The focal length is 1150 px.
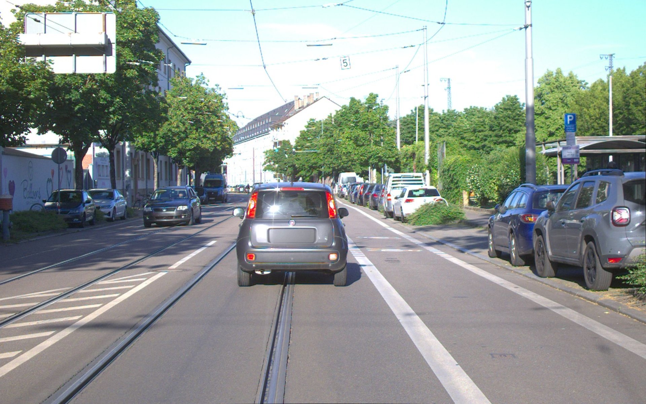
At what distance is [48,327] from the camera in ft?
40.3

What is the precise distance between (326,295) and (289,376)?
21.0 ft

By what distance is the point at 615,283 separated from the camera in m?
15.3

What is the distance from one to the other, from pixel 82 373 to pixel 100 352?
1112mm

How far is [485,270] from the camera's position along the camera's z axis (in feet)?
67.5

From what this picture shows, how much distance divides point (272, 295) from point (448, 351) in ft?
17.4

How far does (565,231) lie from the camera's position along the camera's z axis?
57.1 feet

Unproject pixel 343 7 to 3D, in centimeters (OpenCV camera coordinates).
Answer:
(50, -421, 2567)

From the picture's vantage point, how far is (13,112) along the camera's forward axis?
1363 inches

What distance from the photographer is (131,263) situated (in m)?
21.9

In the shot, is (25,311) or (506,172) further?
(506,172)

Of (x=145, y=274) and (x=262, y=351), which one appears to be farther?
(x=145, y=274)

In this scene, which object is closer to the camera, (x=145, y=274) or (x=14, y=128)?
(x=145, y=274)

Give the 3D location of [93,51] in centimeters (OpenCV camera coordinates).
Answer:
(-762, -487, 3868)

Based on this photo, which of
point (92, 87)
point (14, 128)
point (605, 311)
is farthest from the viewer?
point (92, 87)

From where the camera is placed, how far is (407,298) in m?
15.2

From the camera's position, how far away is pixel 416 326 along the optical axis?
12.3m

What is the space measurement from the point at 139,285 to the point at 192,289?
0.90 meters

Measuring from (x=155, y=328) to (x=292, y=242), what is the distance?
13.3 feet

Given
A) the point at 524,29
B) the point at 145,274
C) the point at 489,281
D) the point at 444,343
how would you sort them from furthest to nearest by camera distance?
the point at 524,29
the point at 145,274
the point at 489,281
the point at 444,343

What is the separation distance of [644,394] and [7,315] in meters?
7.78

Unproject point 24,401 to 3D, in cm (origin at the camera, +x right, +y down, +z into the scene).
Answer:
(-209, 142, 813)

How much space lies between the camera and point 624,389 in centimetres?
869
